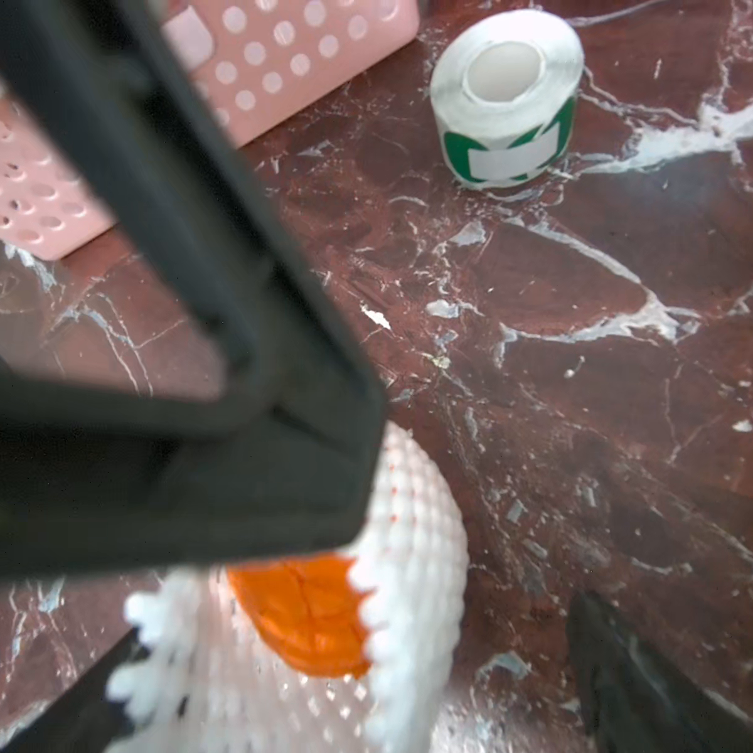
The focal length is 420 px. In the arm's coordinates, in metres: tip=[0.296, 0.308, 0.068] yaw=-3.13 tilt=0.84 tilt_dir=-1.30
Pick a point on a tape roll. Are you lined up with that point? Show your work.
Tape roll: at (507, 91)
Spot straight below the gripper: (381, 612)
Error right in the image ≈ 0.042 m
Error up in the image ≈ 0.162 m
Image right, in the arm's axes = (cos(yaw), sin(yaw)) = (cos(-3.13), sin(-3.13)) = (-1.000, -0.012)
Image up, in the arm's axes = (-sin(yaw), cos(yaw)) = (0.012, -1.000)
Move = error right × image right + error up × image up = 0.042 × (-1.000, -0.012) + 0.162 × (0.012, -1.000) = (-0.040, -0.163) m
Goal = tip + move = (0.296, 0.308) + (-0.040, -0.163) = (0.256, 0.145) m
Distance to move = √((-0.040)² + (-0.163)²) = 0.168 m
Lined up (within 0.02 m)? 0.168 ≥ 0.02, so no
